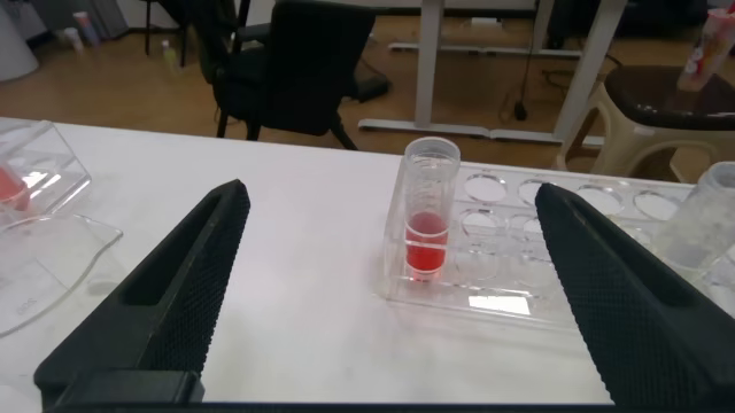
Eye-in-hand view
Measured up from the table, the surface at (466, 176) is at 6.8 cm.
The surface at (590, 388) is 0.0 cm above the table.
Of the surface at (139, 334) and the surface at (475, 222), the surface at (139, 334) is higher.
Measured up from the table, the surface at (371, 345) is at 0.0 cm.
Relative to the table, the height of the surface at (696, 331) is 17.0 cm.
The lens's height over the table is 24.7 cm.
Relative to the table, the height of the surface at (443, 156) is 12.0 cm.
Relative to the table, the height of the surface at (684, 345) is 17.0 cm.
